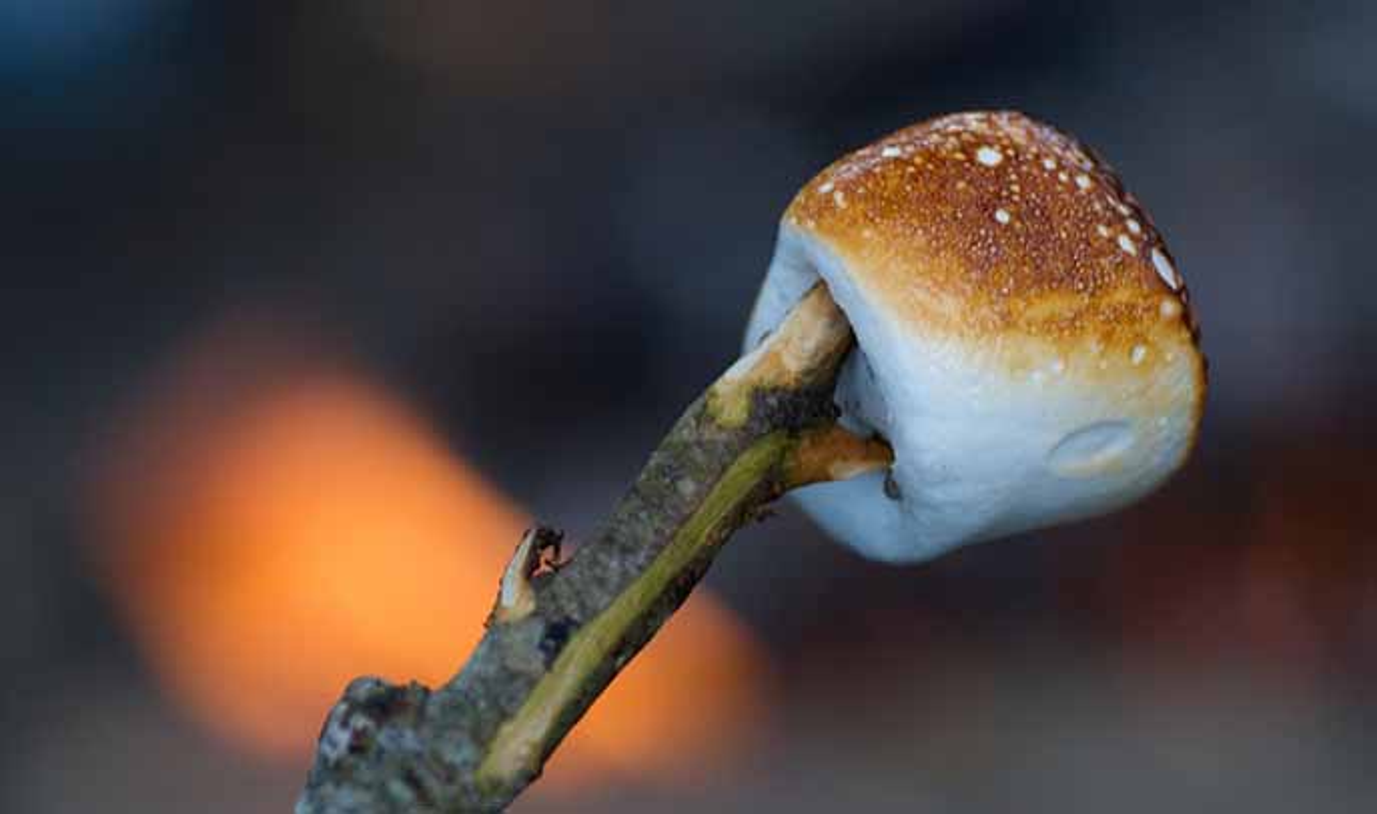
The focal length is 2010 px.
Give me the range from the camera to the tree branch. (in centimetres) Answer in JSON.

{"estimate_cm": 13.1}

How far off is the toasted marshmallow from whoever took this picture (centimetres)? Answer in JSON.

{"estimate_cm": 13.3}

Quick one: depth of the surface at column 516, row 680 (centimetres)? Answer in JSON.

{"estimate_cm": 12.7}

